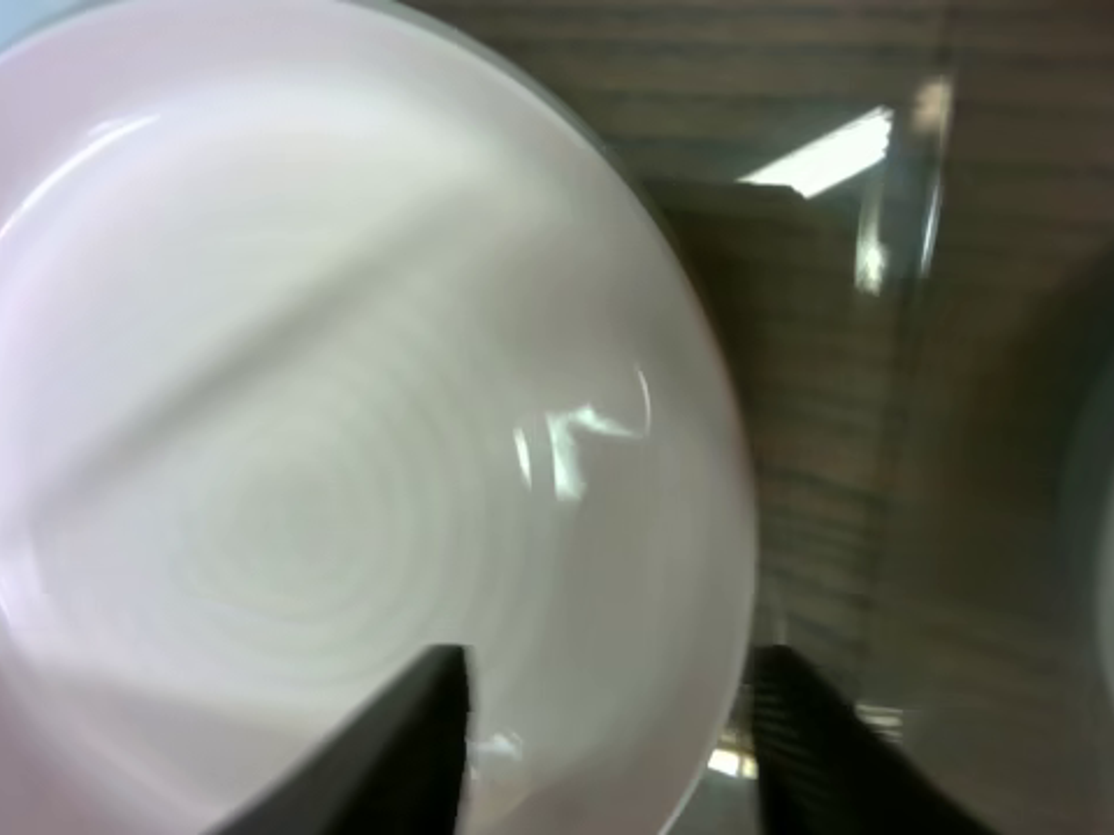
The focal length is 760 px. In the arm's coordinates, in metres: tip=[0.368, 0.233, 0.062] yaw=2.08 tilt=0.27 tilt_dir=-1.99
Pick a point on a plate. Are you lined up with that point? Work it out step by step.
Plate: pixel (305, 420)
Going straight down, the gripper lands at: (648, 523)
Gap right in the image ≈ -0.073 m
Gap up in the image ≈ 0.018 m
Image right, in the arm's axes = (cos(yaw), sin(yaw)) = (cos(2.08), sin(2.08)) = (-0.487, 0.873)
Image up, in the arm's axes = (-sin(yaw), cos(yaw)) = (-0.873, -0.487)
Move = gap right · image right + gap up · image up = -0.073 · (-0.487, 0.873) + 0.018 · (-0.873, -0.487) = (0.020, -0.072) m
Goal = tip + move = (0.368, 0.233) + (0.020, -0.072) = (0.388, 0.161) m
Length of the move = √(0.020² + (-0.072)²) = 0.075 m
Lined up (within 0.02 m)? 0.075 ≥ 0.02, so no
